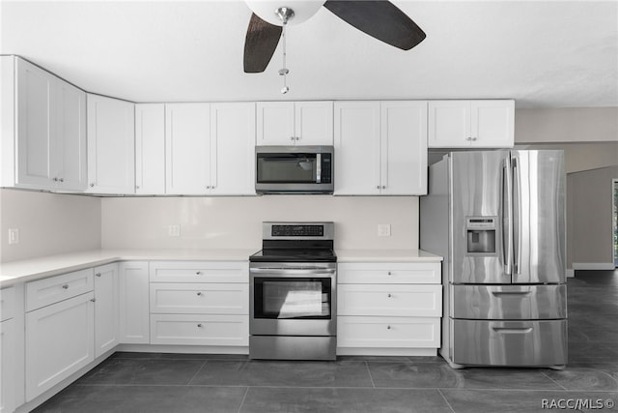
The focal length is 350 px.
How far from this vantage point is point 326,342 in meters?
2.89

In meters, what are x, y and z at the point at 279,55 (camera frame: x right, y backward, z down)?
(-0.19, -2.33, -1.00)

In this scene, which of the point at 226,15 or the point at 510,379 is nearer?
the point at 226,15

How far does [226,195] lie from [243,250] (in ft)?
1.87

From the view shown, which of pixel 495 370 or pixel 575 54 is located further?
pixel 495 370

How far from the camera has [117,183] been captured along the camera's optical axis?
3.19m

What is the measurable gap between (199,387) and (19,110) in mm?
2221

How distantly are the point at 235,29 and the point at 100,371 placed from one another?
8.67 feet

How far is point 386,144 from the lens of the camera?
3234mm

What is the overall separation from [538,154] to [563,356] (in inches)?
61.6

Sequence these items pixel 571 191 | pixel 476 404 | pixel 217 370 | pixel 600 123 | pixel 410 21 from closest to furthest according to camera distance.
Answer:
pixel 410 21 < pixel 476 404 < pixel 217 370 < pixel 600 123 < pixel 571 191

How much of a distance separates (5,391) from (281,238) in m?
2.21

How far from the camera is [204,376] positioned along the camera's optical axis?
263cm

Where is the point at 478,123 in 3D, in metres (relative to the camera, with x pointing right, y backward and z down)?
(1.54, -3.19, -0.75)

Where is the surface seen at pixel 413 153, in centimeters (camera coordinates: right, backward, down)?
(96, -322, -49)

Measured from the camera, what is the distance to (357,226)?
360 cm

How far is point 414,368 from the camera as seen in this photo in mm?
2773

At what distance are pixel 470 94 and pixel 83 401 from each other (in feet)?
12.3

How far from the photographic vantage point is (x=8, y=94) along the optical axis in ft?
7.54

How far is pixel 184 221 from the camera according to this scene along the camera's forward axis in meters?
3.63

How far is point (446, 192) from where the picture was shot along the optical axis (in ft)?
9.29

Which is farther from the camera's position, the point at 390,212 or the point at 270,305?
the point at 390,212

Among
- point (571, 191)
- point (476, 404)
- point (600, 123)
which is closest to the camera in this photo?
point (476, 404)
